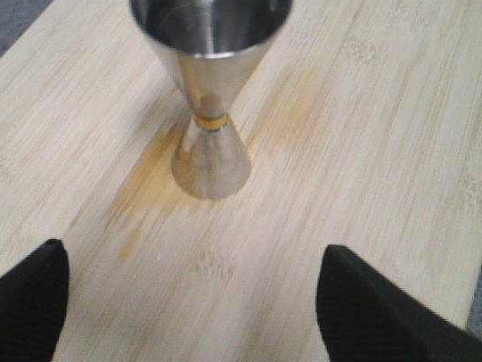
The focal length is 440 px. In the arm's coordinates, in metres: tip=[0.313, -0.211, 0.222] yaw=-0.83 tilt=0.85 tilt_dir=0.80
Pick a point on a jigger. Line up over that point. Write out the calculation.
Jigger: at (211, 10)
Going straight down, the gripper lands at: (199, 317)
Gap right in the picture: about 0.003 m
Gap up in the picture: about 0.082 m
Picture right, in the arm's axes = (cos(yaw), sin(yaw)) = (cos(-0.83), sin(-0.83)) = (0.675, -0.738)
Picture up, in the arm's axes = (-sin(yaw), cos(yaw)) = (0.738, 0.675)
Move = gap right * picture right + gap up * picture up = 0.003 * (0.675, -0.738) + 0.082 * (0.738, 0.675) = (0.063, 0.053) m
Target = tip + move = (0.313, -0.211) + (0.063, 0.053) = (0.376, -0.158) m
Distance to move = sqrt(0.063^2 + 0.053^2) = 0.082 m
Lined up to begin with (within 0.02 m)? 0.082 >= 0.02, so no
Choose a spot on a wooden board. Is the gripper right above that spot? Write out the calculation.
Wooden board: at (358, 114)
Going straight down, the gripper lands at: (199, 317)
Gap right in the picture: about 0.086 m
Gap up in the picture: about 0.107 m
Picture right, in the arm's axes = (cos(yaw), sin(yaw)) = (cos(-0.83), sin(-0.83)) = (0.675, -0.738)
Picture up, in the arm's axes = (-sin(yaw), cos(yaw)) = (0.738, 0.675)
Move = gap right * picture right + gap up * picture up = 0.086 * (0.675, -0.738) + 0.107 * (0.738, 0.675) = (0.137, 0.009) m
Target = tip + move = (0.313, -0.211) + (0.137, 0.009) = (0.450, -0.202) m
Distance to move = sqrt(0.137^2 + 0.009^2) = 0.137 m
Lined up (within 0.02 m)? 0.137 >= 0.02, so no
